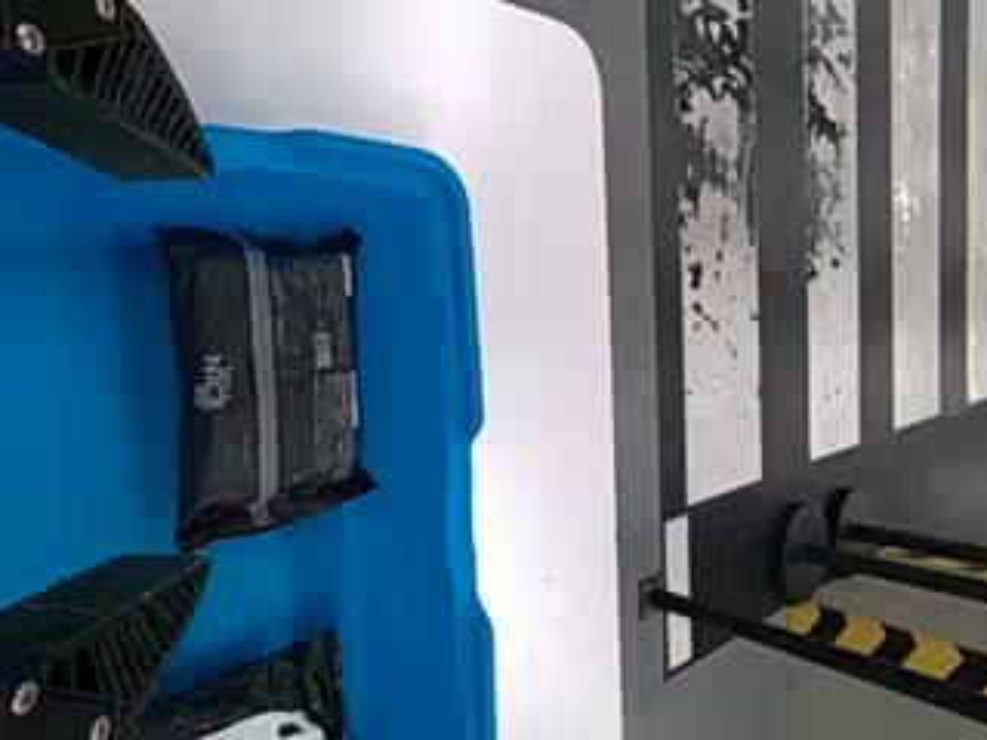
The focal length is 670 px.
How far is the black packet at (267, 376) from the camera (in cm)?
28.5
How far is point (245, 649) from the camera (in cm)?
30.9
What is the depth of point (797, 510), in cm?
219.7
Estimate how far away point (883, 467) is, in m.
2.676
